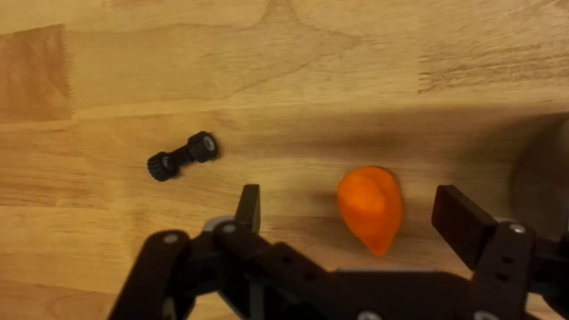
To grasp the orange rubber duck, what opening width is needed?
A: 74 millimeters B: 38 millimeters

B

